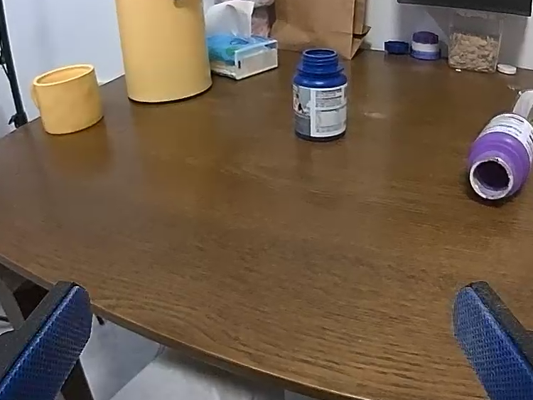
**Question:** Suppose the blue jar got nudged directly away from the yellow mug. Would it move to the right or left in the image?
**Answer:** right

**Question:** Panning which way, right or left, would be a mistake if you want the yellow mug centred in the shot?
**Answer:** right

